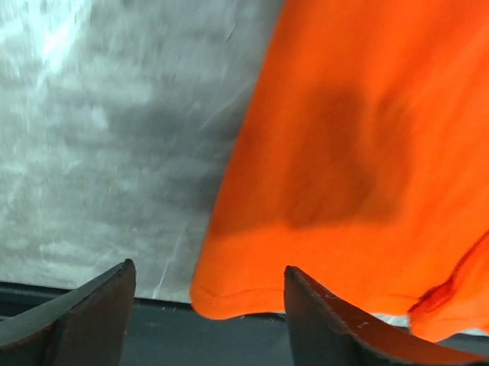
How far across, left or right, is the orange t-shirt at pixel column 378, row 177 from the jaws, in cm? 7.0 right
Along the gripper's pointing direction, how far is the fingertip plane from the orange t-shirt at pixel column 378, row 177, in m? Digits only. 0.034
